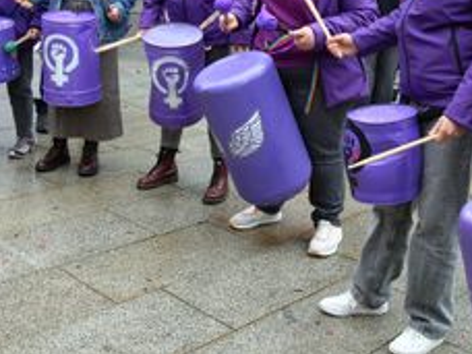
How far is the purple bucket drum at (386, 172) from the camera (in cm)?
263.1
